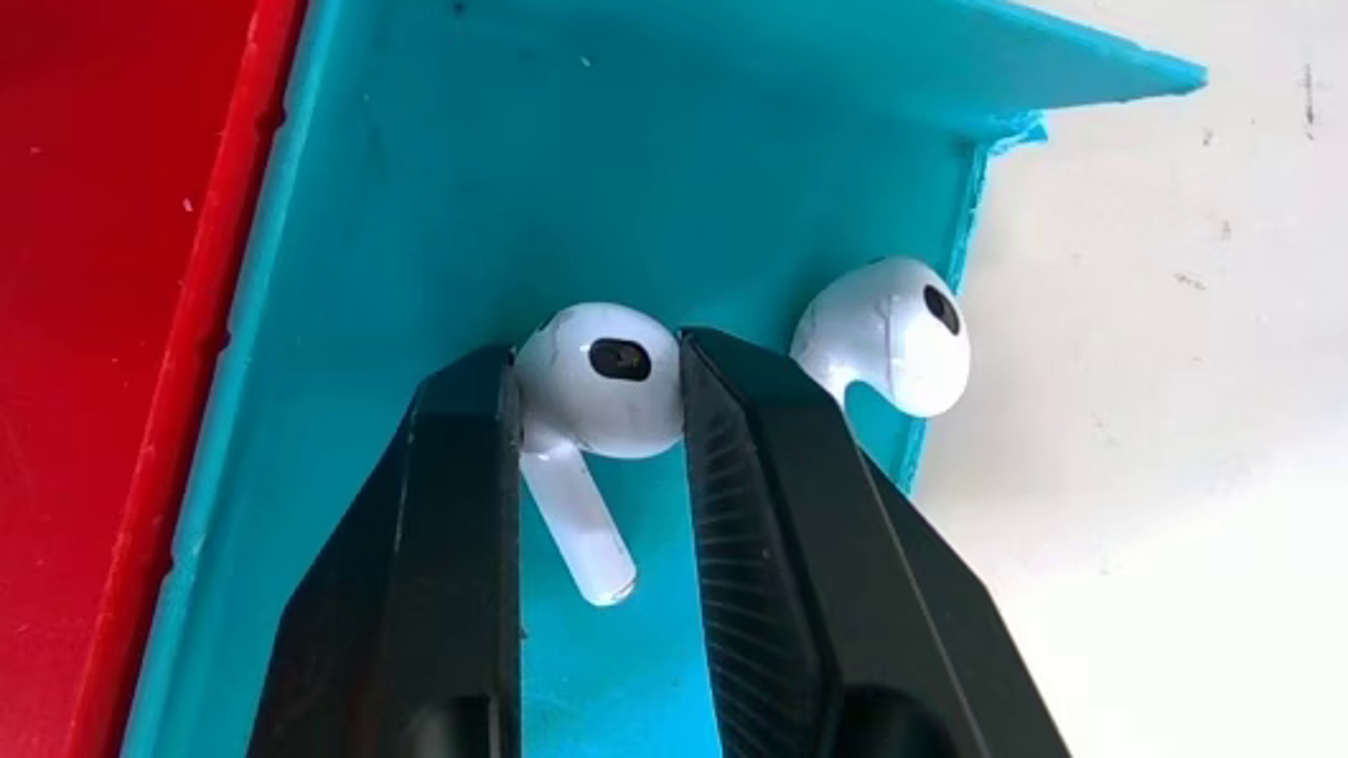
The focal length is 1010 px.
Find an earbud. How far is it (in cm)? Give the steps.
Position in the image: (596, 372)
Opposite edges: (593, 303), (609, 603)
Size in the image = √((609 - 593)² + (603 - 303)²) = 300 px
Physical size ≈ 3.2 cm
Depth = focal length · physical size / size in the image = 1010 · 3.2 / 300 = 10.8 cm
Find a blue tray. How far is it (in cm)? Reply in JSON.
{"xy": [586, 80], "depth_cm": 11.9}
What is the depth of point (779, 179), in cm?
12.7
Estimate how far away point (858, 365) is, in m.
0.118
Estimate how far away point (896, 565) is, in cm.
6.5
